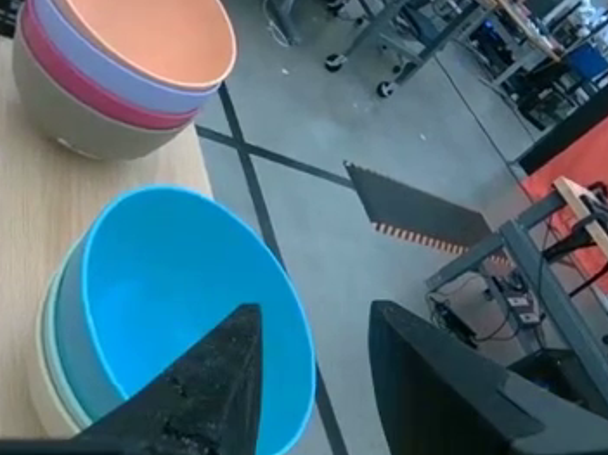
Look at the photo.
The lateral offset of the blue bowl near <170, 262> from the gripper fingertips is 2.4 inches left.
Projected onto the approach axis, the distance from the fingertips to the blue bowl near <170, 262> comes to 8.2 inches.
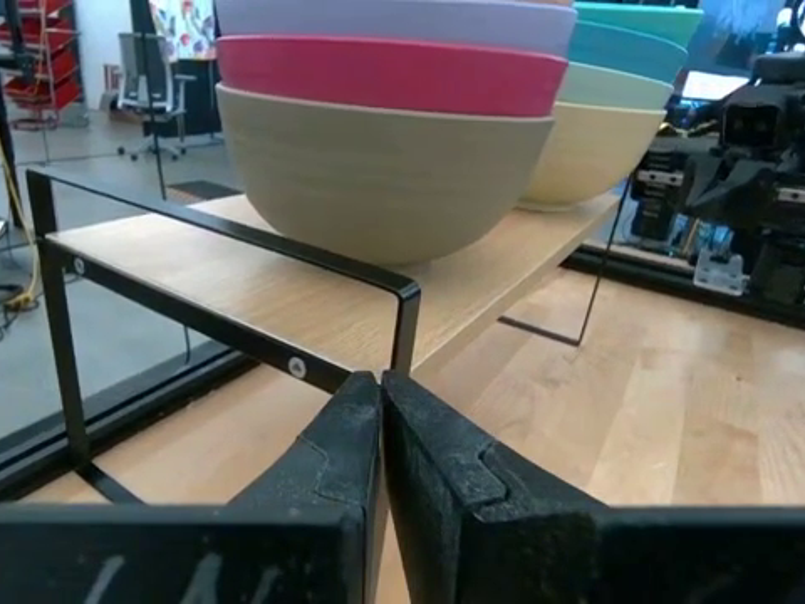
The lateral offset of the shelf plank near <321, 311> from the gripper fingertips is 0.6 inches left.
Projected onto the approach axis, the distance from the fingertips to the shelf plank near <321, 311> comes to 4.1 inches.
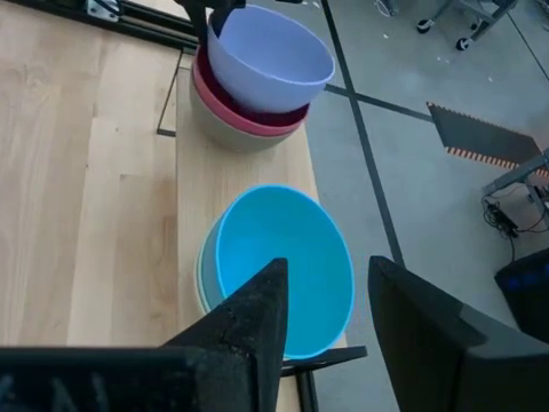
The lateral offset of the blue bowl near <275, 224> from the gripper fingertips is 1.0 inches left.
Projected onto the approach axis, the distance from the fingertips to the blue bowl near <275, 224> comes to 9.6 inches.
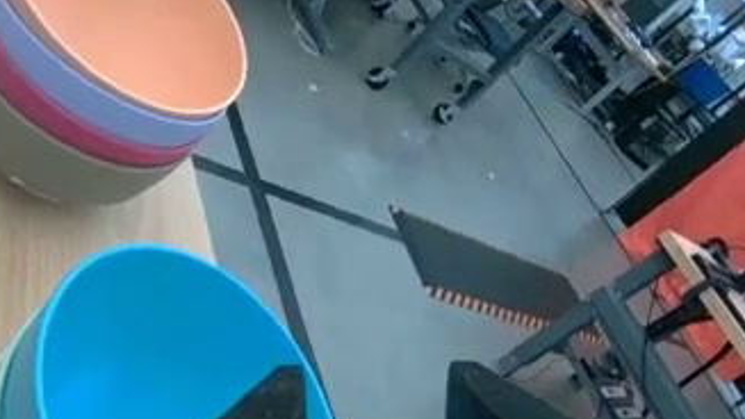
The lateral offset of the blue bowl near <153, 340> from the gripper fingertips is 3.0 inches left.
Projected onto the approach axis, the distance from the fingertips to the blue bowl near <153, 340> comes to 8.0 inches.
